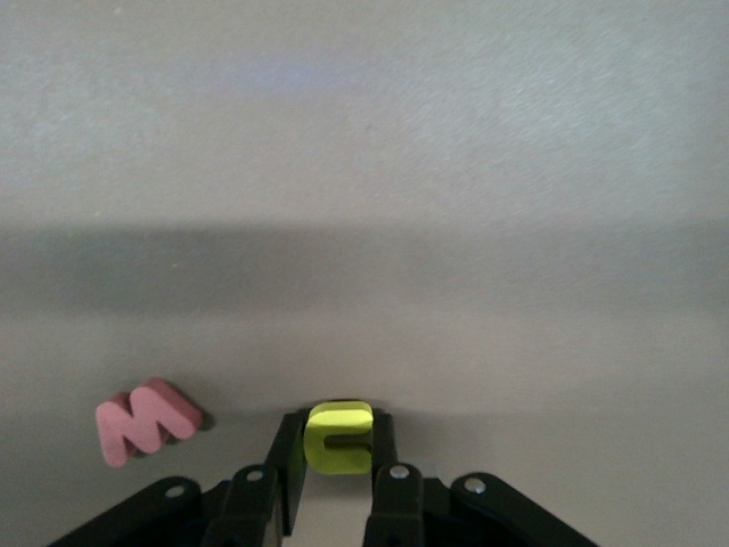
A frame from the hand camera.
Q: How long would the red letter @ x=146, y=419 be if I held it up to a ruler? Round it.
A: 3 cm
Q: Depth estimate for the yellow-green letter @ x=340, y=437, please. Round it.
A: 15 cm
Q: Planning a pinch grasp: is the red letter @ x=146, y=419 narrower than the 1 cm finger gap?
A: no
